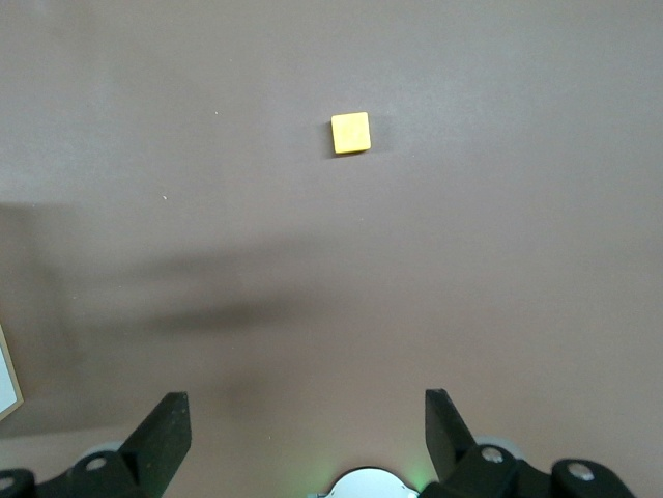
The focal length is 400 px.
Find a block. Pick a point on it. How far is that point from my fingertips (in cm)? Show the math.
Where the fingertips would meet: at (307, 396), depth ≈ 16.4 cm
Block: at (351, 134), depth ≈ 55.2 cm
Forward = object depth − fingertip depth = 55.2 − 16.4 = 38.8 cm
Right of the fingertips ≈ 3.5 cm
Down from the fingertips ≈ -22.0 cm
Straight-line distance = √(forward² + right² + down²) = √(38.8² + 3.5² + (-22.0)²) = 44.7 cm
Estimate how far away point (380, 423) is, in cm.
68.1
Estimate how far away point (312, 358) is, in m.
0.66
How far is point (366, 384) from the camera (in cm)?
66.8
